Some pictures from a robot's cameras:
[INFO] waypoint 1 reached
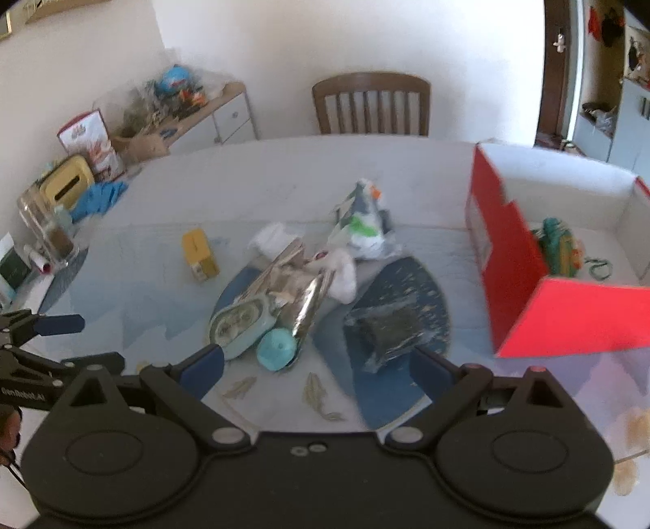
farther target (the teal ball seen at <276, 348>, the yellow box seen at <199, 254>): the yellow box
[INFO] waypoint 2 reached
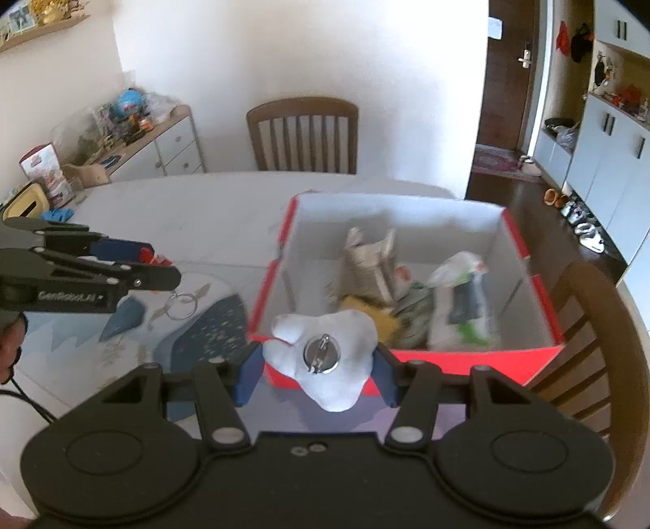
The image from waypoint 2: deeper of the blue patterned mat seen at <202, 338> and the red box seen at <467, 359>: the blue patterned mat
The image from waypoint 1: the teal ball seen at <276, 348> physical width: 1.3 inches
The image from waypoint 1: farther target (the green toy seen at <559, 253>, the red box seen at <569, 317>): the green toy
